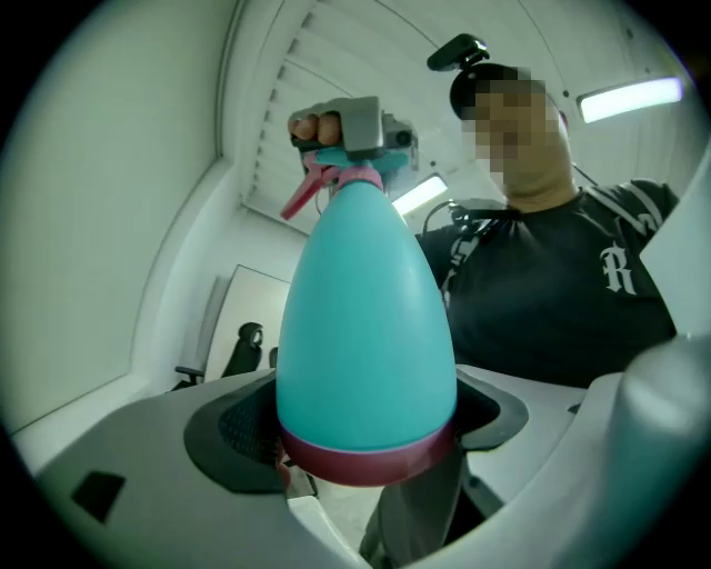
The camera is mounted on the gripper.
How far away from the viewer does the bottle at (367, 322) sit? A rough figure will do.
~6 cm
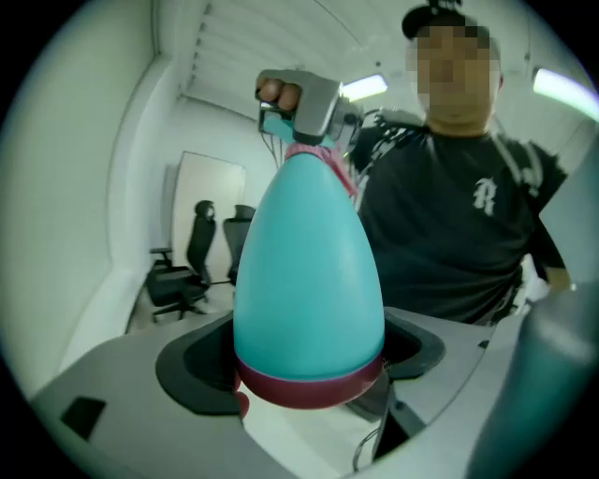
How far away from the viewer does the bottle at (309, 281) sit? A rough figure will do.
~6 cm
